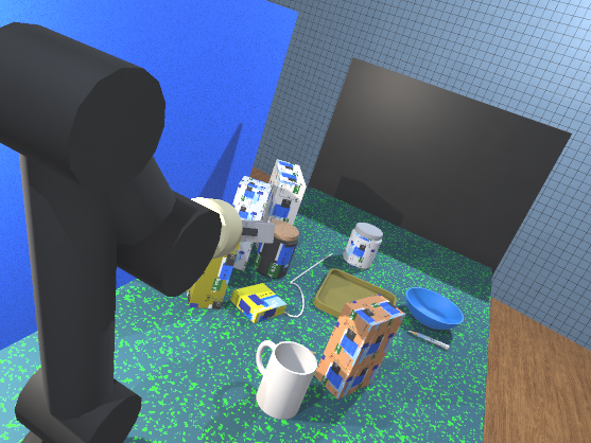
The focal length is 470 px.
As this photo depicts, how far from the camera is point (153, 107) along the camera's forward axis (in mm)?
336

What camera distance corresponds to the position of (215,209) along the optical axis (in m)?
0.560

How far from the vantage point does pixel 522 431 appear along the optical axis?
7.426 feet

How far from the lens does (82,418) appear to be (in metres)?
0.483

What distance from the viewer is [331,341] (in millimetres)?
831

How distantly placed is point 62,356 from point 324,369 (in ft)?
1.689

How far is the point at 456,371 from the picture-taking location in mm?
1026

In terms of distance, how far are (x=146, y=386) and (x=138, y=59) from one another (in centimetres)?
72.9

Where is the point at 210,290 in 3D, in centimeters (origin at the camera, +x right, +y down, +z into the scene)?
(-16.7, 13.7, 92.3)

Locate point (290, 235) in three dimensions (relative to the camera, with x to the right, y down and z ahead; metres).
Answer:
(-0.013, 0.033, 1.085)

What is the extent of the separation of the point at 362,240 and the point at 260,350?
571 millimetres

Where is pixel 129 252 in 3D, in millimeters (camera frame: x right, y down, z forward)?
(-147, 28, 413)

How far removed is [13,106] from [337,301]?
3.002 feet

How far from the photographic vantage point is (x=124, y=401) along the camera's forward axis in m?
0.508

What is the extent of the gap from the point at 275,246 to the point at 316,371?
1.057 feet

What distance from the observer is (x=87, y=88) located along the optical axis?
278 millimetres

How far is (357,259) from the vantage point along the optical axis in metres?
1.305
